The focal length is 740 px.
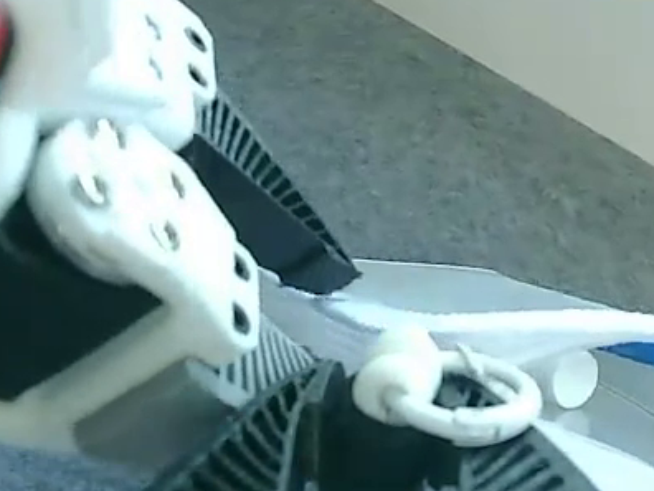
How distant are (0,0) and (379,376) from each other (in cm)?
6.4

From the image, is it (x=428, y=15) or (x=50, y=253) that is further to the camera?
(x=428, y=15)

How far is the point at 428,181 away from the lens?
42.8 cm

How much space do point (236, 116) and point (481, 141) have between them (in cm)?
32.2

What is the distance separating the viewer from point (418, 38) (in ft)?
1.796

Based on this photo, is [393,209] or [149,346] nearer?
[149,346]

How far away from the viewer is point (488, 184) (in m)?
0.437

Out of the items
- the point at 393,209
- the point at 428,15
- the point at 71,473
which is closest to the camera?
the point at 71,473

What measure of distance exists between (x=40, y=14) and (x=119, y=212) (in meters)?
0.025

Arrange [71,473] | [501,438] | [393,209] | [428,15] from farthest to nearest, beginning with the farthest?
1. [428,15]
2. [393,209]
3. [71,473]
4. [501,438]

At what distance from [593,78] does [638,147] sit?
57 mm

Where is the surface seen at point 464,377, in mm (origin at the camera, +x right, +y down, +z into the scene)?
(20, 19, 106)

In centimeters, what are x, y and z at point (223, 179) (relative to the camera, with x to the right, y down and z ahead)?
(-2.1, -1.4, 15.7)

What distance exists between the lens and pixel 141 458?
0.389 ft

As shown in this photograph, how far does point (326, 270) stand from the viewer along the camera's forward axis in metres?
0.183

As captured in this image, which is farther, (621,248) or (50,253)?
(621,248)

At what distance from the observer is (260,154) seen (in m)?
0.171

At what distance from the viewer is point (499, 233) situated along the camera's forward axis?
407 mm

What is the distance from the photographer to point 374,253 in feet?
1.239

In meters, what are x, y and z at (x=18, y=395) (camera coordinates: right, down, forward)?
(-0.044, 0.022, 0.116)

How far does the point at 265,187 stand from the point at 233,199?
1.0 centimetres

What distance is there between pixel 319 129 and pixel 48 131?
34.7 centimetres

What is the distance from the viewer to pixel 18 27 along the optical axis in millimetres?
93
